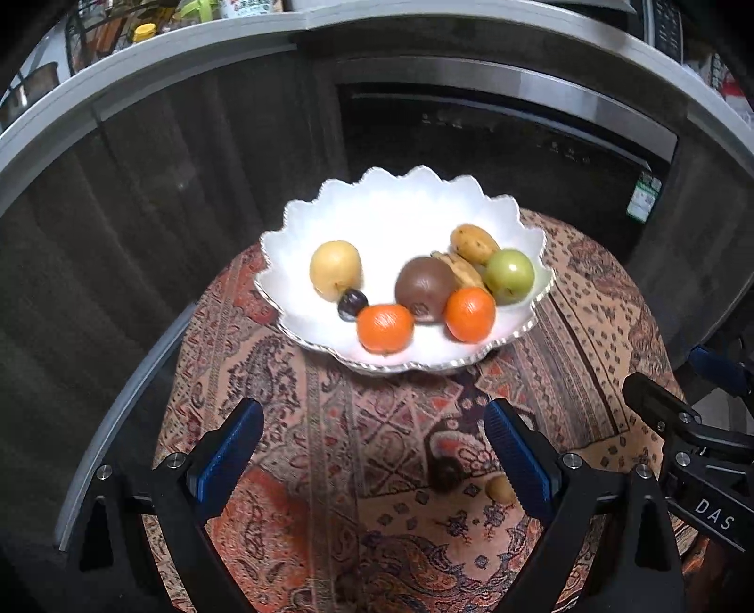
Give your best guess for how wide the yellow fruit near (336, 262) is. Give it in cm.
roughly 5.1 cm
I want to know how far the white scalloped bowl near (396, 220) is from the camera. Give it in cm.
roughly 34.9 cm
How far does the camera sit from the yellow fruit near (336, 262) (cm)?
roughly 26.6 cm
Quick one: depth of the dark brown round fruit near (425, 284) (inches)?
roughly 9.5 in
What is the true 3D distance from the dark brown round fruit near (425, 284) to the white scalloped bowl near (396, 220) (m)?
roughly 0.144 m
